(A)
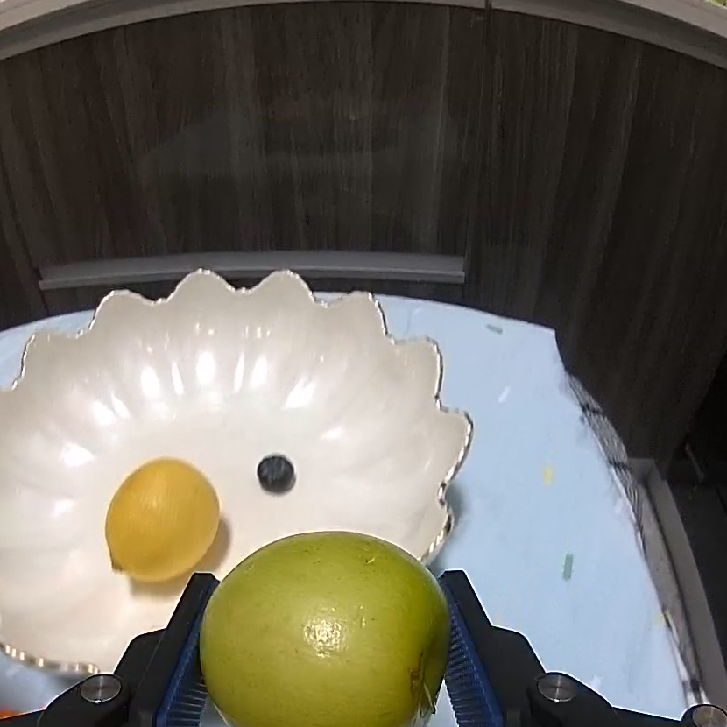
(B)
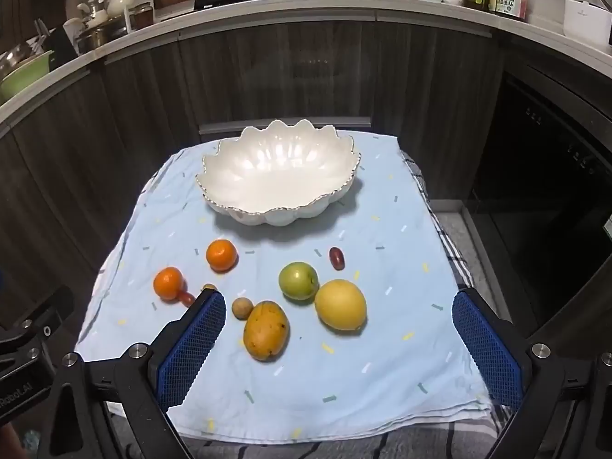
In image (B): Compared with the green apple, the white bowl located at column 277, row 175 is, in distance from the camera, farther.
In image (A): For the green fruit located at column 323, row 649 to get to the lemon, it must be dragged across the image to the left.
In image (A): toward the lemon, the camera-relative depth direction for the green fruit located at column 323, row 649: farther
